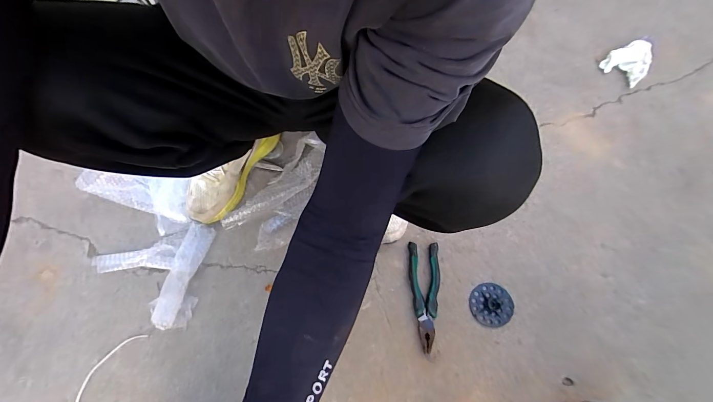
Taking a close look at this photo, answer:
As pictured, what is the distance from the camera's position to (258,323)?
1.952 ft

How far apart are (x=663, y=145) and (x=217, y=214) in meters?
0.906

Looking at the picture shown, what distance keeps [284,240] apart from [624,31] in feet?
2.922

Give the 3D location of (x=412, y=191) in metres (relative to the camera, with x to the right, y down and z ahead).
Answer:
(0.047, -0.008, 0.266)

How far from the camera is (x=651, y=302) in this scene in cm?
57.3

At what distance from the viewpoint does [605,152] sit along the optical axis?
65.2 centimetres

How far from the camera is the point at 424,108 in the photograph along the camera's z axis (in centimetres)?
21.9

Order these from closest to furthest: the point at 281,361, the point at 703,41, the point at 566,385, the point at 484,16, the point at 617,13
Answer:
the point at 484,16, the point at 281,361, the point at 566,385, the point at 703,41, the point at 617,13

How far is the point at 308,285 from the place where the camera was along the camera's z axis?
0.908ft

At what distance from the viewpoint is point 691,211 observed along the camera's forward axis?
58.8 centimetres

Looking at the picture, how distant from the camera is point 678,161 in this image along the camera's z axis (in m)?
0.595

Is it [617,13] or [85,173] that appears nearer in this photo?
[85,173]

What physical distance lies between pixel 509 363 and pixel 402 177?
482mm

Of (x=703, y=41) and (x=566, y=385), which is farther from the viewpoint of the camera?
(x=703, y=41)

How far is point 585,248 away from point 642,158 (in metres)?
0.241

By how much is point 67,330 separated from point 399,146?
740 millimetres

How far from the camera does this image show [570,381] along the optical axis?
0.539m

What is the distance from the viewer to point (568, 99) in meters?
0.703

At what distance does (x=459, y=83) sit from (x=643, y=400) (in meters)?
0.647

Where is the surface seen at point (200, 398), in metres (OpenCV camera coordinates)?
(-0.275, 0.346, 0.556)

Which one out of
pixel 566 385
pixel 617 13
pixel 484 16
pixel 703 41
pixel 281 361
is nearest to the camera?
pixel 484 16

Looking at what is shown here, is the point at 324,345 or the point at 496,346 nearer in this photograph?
the point at 324,345

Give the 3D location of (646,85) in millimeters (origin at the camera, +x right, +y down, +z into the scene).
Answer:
(602, -239, 658)
